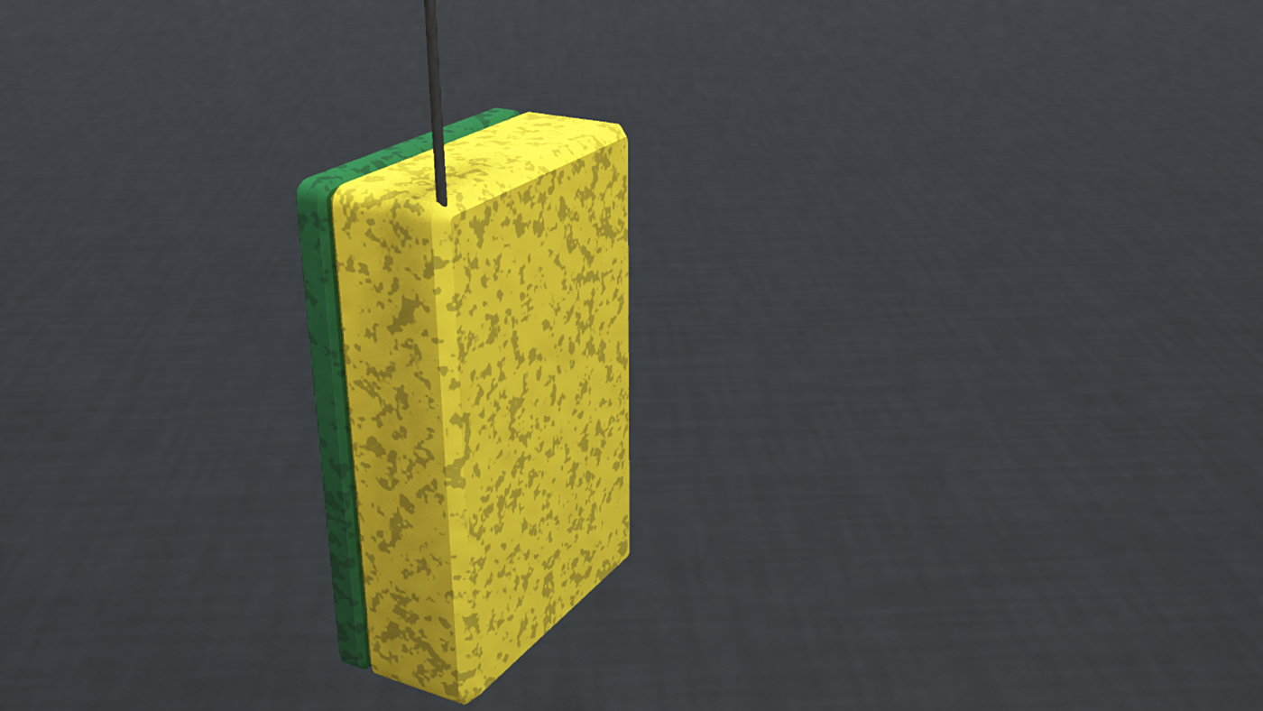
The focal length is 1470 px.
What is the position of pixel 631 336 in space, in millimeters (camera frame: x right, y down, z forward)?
(0, -8, 577)

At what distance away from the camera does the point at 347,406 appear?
0.237 meters

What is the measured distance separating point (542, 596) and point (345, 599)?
34 millimetres

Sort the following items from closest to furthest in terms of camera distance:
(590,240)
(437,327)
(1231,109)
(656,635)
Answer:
(437,327) → (590,240) → (656,635) → (1231,109)

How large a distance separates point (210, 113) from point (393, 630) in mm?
728

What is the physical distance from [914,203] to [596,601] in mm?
389

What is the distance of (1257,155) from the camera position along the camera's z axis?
80.9 centimetres

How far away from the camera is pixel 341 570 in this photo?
9.78 inches

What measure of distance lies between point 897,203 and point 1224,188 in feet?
0.566

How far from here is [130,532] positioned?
439 mm

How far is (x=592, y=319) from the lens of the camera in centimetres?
25.7

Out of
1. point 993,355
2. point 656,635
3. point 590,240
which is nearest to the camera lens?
point 590,240

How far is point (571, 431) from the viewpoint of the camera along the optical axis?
0.258 m

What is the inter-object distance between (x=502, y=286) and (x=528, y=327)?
11 mm

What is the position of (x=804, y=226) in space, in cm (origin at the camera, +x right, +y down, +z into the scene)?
(8.2, -6.1, 70.0)

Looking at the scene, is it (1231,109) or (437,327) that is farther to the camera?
(1231,109)

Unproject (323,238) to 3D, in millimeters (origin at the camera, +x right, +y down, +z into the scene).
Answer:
(-47, -18, 225)

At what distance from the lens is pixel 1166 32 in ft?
3.700

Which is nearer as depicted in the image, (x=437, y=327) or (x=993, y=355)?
(x=437, y=327)

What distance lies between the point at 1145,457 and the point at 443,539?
1.032 ft

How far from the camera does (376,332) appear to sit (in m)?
0.226

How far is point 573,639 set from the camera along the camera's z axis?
0.387 metres

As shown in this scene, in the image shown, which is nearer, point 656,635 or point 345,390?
point 345,390
